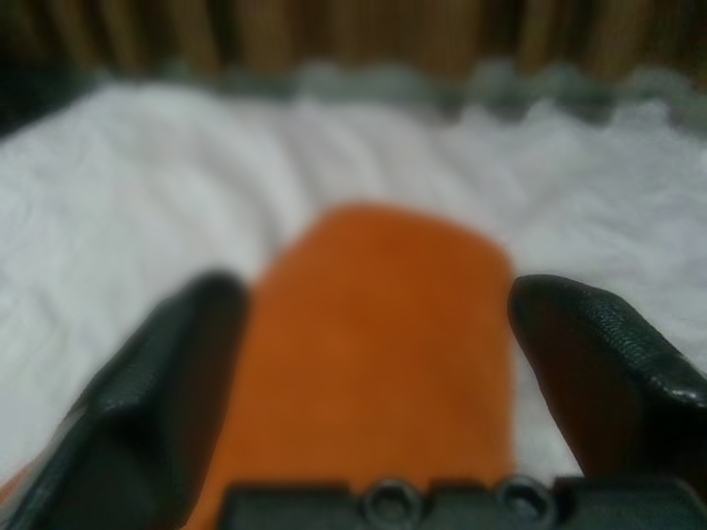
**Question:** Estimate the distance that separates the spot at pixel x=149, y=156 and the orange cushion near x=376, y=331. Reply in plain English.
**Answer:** ~67.7 cm

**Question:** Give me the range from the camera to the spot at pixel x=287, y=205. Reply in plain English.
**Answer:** Roughly 64.4 cm from the viewpoint.

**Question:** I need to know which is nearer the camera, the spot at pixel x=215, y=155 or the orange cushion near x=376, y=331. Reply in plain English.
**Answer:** the orange cushion near x=376, y=331

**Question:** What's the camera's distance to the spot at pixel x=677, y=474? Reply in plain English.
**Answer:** The camera is 6.0 cm from the spot at pixel x=677, y=474.

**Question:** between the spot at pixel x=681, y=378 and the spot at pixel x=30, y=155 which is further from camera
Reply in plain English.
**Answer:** The spot at pixel x=30, y=155 is further away.

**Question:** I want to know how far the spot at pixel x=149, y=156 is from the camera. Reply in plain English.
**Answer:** 78.6 cm.

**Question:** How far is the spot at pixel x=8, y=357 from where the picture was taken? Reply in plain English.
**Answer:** It's roughly 43.9 cm from the lens.

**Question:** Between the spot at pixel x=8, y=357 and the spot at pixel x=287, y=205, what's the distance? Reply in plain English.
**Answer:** My estimate is 36.6 cm.

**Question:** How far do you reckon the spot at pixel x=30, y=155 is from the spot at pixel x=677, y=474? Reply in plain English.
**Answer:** About 101.5 cm, straight-line.

